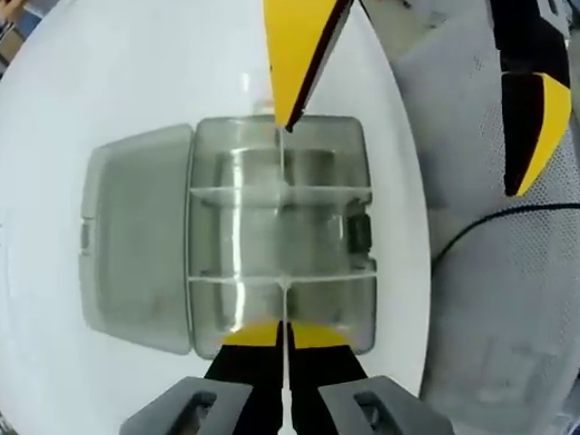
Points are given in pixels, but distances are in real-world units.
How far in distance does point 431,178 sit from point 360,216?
131 mm

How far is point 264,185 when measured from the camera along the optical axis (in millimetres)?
189

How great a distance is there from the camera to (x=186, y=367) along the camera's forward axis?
160 mm

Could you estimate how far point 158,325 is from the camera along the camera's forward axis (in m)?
0.143

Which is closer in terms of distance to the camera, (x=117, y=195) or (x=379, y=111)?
(x=117, y=195)

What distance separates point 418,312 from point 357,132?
168 mm

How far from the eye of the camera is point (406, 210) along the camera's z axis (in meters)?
0.199

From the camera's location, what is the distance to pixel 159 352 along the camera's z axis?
160 millimetres

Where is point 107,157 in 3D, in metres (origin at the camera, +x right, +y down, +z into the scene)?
(-0.166, -0.056, 0.163)

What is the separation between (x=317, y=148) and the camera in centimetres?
19.6

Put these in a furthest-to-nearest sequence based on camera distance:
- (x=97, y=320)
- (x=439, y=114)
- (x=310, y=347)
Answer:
(x=439, y=114)
(x=97, y=320)
(x=310, y=347)

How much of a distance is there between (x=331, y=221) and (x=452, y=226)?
13.8cm

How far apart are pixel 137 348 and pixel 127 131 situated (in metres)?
0.213

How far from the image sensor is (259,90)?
205 mm

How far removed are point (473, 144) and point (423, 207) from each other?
8.8 centimetres

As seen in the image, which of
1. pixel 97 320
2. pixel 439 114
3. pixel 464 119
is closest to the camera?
pixel 97 320

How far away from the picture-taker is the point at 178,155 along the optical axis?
0.544ft

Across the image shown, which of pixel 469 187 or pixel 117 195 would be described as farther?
pixel 469 187

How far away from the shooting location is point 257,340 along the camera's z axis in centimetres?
8.6

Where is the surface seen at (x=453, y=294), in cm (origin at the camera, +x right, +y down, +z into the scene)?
(17.0, 7.8, 19.1)

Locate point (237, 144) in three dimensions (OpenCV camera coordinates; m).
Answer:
(-0.041, -0.058, 0.176)

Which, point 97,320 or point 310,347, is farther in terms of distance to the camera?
point 97,320

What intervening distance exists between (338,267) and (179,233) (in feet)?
0.413
